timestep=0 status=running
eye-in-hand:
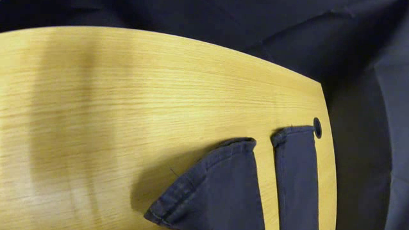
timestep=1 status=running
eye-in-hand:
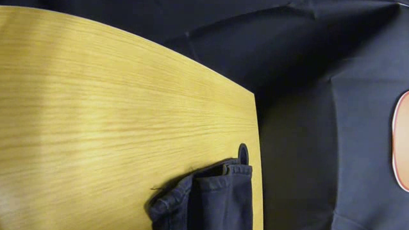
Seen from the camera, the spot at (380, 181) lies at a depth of 0.31m.
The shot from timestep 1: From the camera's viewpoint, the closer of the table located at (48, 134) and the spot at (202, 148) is the table located at (48, 134).
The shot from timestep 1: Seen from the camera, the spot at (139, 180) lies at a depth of 0.12m.
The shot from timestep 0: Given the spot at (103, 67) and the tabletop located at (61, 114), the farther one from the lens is the spot at (103, 67).
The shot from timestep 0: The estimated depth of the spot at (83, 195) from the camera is 0.10m.
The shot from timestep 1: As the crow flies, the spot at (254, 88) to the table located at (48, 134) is 0.46m.
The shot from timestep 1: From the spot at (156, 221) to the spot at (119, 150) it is 0.06m.
